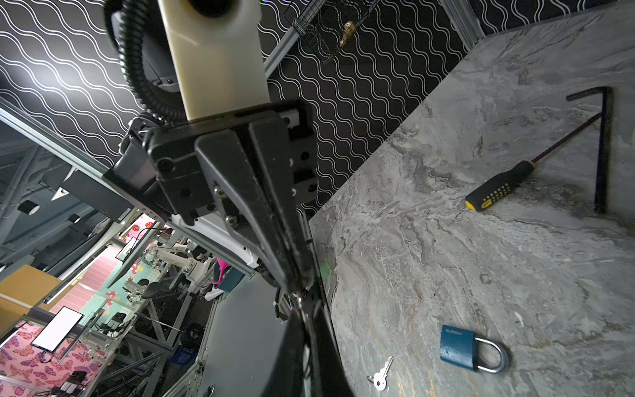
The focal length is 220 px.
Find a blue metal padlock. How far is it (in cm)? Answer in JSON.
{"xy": [459, 341], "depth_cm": 25.7}
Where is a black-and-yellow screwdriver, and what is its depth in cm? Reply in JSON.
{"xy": [499, 186], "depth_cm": 31.7}
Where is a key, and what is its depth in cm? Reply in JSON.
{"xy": [380, 376], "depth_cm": 31.1}
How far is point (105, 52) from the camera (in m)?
0.564
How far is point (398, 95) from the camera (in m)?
0.712
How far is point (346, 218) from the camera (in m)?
0.599
